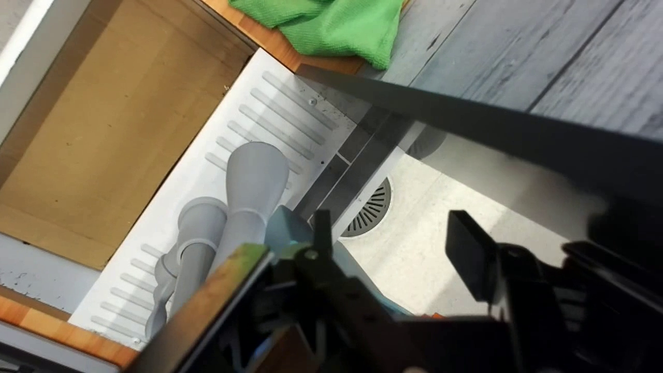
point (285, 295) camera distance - 12 centimeters.
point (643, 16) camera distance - 13 centimeters.
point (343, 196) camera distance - 30 centimeters.
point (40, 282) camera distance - 38 centimeters.
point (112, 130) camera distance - 40 centimeters.
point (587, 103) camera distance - 13 centimeters.
